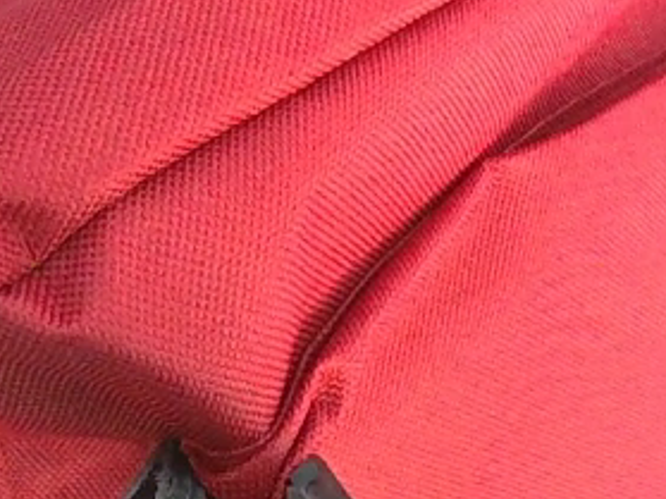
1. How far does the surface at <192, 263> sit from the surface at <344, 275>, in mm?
A straight line from the surface at <344, 275> to the surface at <192, 263> would be 29 mm long.
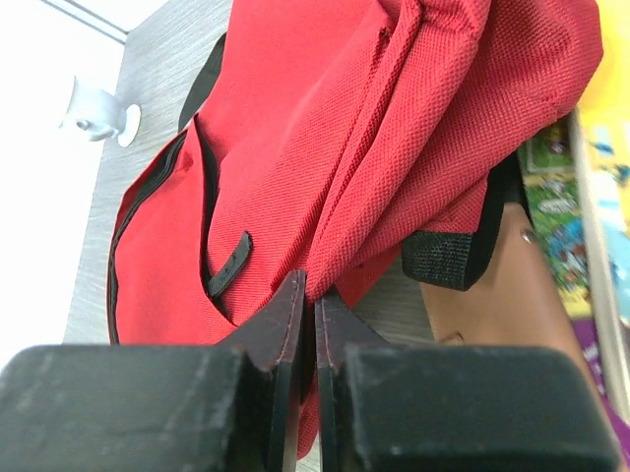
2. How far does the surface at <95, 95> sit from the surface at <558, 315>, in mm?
A straight line from the surface at <558, 315> to the surface at <95, 95> would be 580 mm long.
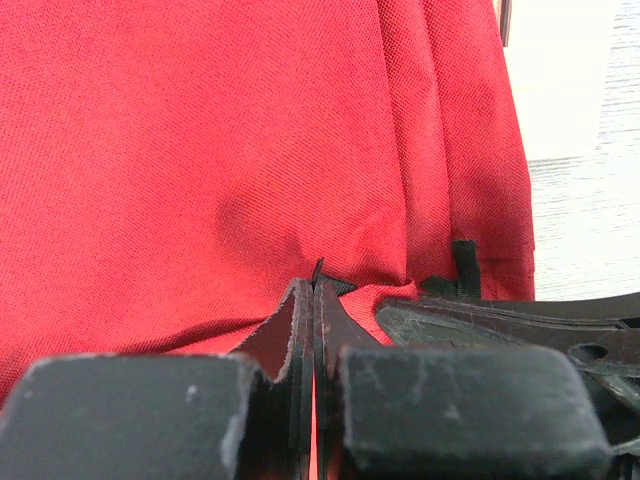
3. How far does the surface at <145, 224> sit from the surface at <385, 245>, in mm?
A straight line from the surface at <385, 245> to the surface at <145, 224> would be 96 mm long.
